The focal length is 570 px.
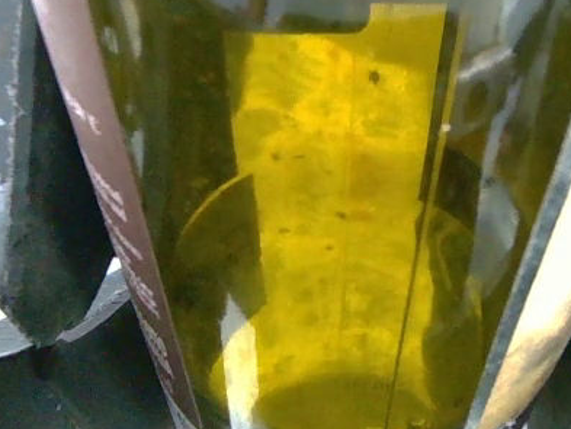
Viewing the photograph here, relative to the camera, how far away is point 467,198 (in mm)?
54

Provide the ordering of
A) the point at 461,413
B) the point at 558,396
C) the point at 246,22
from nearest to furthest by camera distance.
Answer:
the point at 246,22 → the point at 461,413 → the point at 558,396

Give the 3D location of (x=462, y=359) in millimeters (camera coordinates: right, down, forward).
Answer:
(22, 18, 69)

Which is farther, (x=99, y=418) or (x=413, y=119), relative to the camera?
(x=99, y=418)

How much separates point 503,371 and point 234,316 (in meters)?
0.034

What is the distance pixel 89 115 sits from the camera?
58mm

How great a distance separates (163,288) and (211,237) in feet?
0.038

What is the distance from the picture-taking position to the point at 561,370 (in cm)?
9.4

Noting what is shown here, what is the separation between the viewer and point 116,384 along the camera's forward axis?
9.3 cm

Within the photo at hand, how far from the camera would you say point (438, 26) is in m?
0.045

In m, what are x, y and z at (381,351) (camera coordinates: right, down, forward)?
(0.012, 0.017, 0.070)

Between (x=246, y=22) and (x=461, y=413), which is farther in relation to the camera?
(x=461, y=413)

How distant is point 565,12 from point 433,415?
0.182ft

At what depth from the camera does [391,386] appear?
73mm

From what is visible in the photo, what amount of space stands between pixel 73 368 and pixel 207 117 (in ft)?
0.144

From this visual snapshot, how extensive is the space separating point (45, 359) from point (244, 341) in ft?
0.079

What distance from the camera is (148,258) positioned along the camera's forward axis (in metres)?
0.068

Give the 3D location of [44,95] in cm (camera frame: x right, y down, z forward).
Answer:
(-2.8, -1.4, 7.0)

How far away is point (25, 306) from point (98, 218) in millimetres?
16

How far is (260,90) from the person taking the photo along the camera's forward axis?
0.051m

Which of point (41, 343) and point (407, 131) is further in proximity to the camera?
point (41, 343)

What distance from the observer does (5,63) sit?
0.220 ft

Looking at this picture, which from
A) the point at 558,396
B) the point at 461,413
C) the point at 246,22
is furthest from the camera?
the point at 558,396
